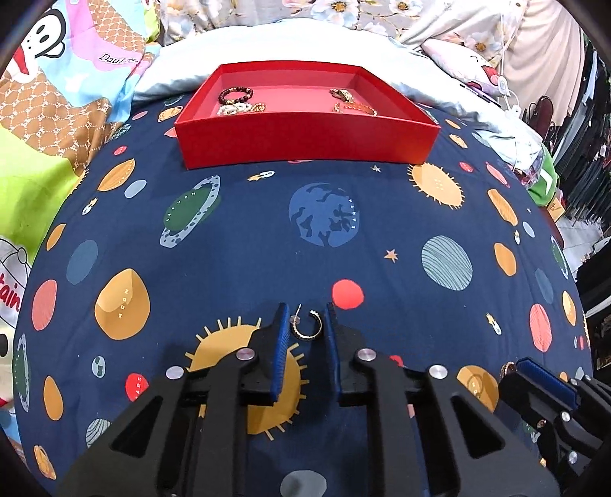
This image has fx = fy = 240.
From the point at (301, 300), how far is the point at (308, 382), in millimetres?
Roughly 46 millimetres.
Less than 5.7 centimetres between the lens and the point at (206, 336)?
no
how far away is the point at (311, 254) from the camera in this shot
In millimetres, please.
Around 149 millimetres.
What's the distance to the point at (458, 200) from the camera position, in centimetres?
About 19.7 centimetres from the camera.
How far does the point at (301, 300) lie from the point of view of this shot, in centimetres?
The camera is 13.2 centimetres from the point at (301, 300).
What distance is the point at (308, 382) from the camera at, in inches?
About 4.2 inches.
